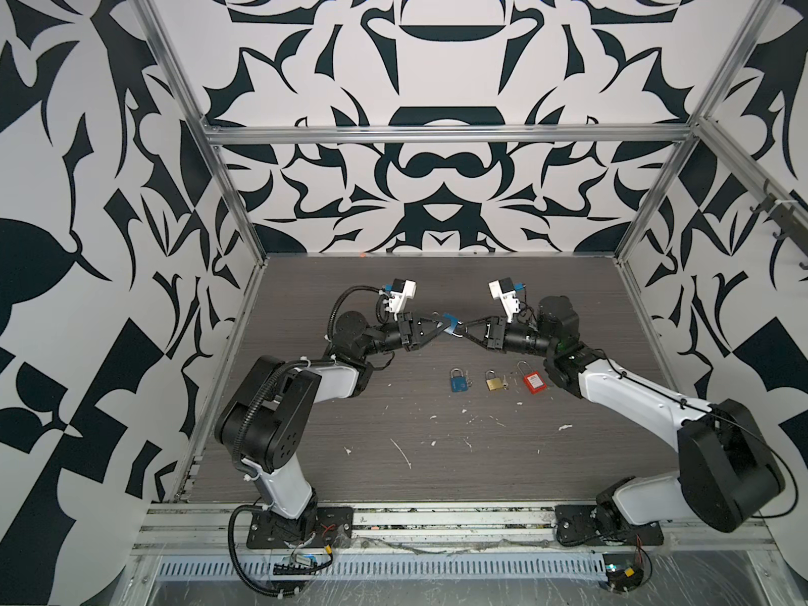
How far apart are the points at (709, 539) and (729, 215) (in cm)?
67.4
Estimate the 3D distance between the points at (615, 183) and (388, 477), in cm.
98.5
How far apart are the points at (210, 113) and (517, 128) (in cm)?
75.3
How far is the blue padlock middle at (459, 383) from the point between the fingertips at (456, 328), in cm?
23.1
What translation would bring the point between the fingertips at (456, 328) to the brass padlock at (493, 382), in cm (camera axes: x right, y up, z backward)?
11.0, -15.2, -18.8
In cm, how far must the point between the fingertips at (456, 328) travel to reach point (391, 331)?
13.1
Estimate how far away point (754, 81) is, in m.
0.794
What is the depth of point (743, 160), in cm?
79.9
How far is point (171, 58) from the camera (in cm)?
81.2
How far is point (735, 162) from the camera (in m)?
0.801
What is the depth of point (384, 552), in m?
0.728
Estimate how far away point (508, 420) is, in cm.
90.9
